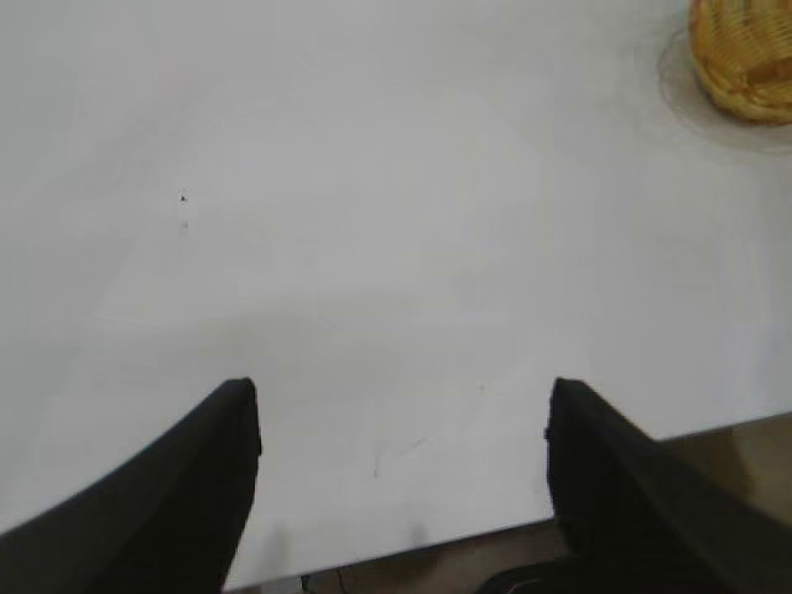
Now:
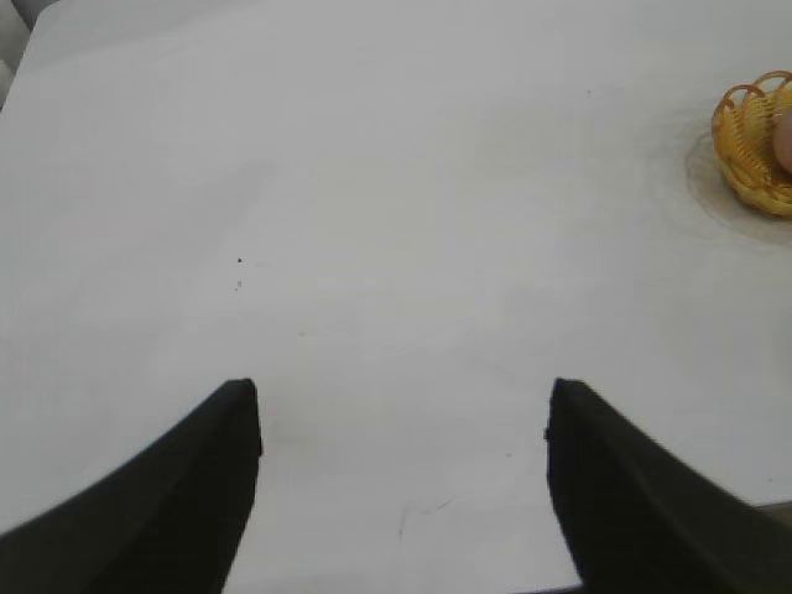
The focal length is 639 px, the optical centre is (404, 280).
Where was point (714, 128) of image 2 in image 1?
[690, 24]
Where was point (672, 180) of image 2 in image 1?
[644, 84]
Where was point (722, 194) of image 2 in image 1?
[696, 99]
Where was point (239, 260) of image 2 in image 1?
[181, 199]
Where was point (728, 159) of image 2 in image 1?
[704, 59]
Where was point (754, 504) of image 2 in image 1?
[725, 422]
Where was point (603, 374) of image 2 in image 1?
[574, 299]
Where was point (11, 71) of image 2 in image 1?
out of view
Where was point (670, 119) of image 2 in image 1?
[641, 15]
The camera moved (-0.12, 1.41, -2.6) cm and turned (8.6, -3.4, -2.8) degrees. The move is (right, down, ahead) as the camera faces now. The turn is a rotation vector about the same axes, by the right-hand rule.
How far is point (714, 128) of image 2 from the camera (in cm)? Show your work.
In image 1: (690, 24)
Lens distortion: small
Without the rotation = (690, 24) rotated by (-8.6, 3.4, 2.8) degrees = (732, 139)
Disparity in x = 732 - 714 = 18 px
Pixels from centre = 732 - 404 = 328 px
Depth = (focal length × move right - pixels from centre × move ahead) / disparity = (639 × (-0.12) - 328 × (-2.6)) / 18 = (-76.68 - (-852.8)) / 18 = 776.12 / 18 = 43.1 cm
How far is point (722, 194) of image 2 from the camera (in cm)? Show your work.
In image 1: (696, 99)
Lens distortion: small
Without the rotation = (696, 99) rotated by (-8.6, 3.4, 2.8) degrees = (740, 211)
Disparity in x = 740 - 722 = 18 px
Pixels from centre = 740 - 404 = 336 px
Depth = (focal length × move right - pixels from centre × move ahead) / disparity = (639 × (-0.12) - 336 × (-2.6)) / 18 = (-76.68 - (-873.6)) / 18 = 796.92 / 18 = 44.3 cm
